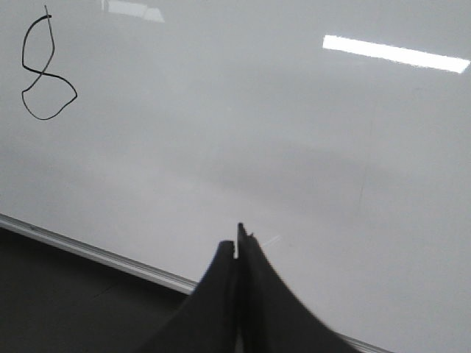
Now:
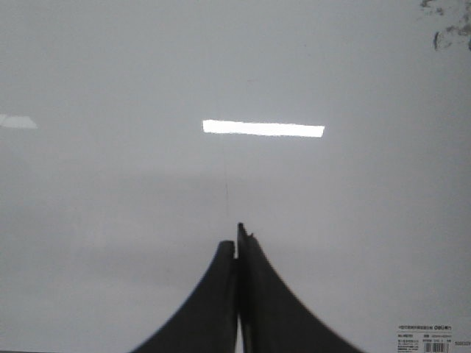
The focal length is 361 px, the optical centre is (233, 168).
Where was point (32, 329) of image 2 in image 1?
[174, 258]
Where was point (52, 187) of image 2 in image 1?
[205, 155]
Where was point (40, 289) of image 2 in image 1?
[185, 231]
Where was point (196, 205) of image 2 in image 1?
[328, 200]
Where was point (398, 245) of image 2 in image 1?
out of view
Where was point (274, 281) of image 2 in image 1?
on the gripper
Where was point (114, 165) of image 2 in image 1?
[260, 147]
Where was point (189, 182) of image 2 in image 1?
[327, 177]
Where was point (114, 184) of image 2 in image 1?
[257, 164]
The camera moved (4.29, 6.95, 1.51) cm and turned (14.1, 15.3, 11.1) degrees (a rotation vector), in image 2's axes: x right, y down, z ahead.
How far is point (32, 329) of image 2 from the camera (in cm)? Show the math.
Match in image 1: (174, 258)
Lens distortion: small
With the camera's turn undone = (174, 258) rotated by (-14.1, -15.3, -11.1) degrees = (88, 396)
Shift in y = 396 - 329 = 67 px
Pixels from centre = 396 - 168 = 228 px
Depth = (focal length × move down - pixels from centre × move ahead) / shift = (361 × 6.95 - 228 × 1.51) / 67 = (2508.95 - 344.28) / 67 = 2164.67 / 67 = 32.3 cm
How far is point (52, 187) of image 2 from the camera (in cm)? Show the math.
Match in image 1: (205, 155)
Lens distortion: small
With the camera's turn undone = (205, 155) rotated by (-14.1, -15.3, -11.1) degrees = (109, 263)
Shift in y = 263 - 187 = 76 px
Pixels from centre = 263 - 168 = 95 px
Depth = (focal length × move down - pixels from centre × move ahead) / shift = (361 × 6.95 - 95 × 1.51) / 76 = (2508.95 - 143.45) / 76 = 2365.5 / 76 = 31.1 cm
